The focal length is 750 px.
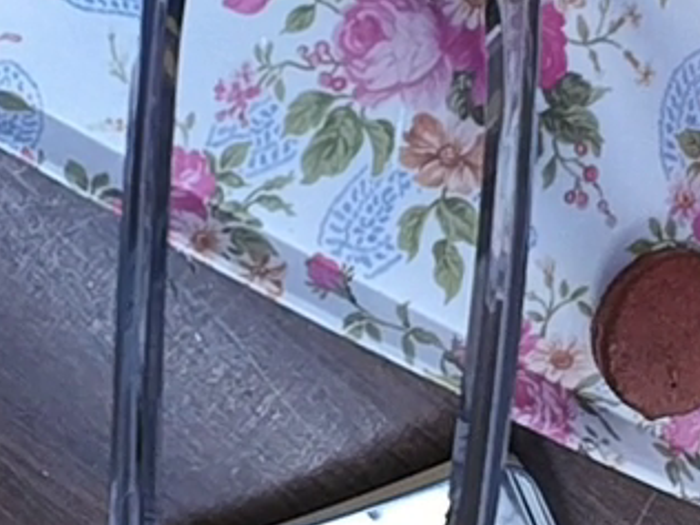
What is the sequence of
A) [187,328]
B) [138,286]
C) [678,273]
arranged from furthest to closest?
[187,328], [678,273], [138,286]

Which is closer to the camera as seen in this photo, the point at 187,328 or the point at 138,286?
the point at 138,286

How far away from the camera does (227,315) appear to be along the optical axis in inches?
7.88

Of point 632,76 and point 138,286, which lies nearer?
point 138,286

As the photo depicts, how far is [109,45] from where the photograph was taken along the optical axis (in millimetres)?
181

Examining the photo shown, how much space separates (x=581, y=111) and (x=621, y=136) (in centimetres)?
1.3

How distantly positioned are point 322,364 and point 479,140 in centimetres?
7.2

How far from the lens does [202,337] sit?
0.661 feet

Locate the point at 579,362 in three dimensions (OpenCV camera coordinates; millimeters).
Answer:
(63, 28, 201)

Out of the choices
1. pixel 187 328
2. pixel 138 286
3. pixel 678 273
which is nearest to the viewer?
pixel 138 286

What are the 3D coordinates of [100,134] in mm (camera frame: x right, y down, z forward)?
(-65, -33, 187)

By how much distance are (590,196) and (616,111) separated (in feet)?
0.075

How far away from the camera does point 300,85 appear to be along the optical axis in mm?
183

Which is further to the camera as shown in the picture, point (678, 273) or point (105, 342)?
point (105, 342)

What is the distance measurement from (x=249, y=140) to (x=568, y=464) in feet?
0.425

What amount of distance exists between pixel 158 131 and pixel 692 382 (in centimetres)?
15.8

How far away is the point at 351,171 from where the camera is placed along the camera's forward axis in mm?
189

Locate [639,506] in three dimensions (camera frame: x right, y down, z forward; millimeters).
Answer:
(90, 76, 214)

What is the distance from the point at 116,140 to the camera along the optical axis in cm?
18.7

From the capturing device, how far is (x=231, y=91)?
0.603 feet

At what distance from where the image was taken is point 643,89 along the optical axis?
0.605 feet

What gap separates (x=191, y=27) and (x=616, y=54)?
0.361 ft

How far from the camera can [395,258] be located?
0.636ft
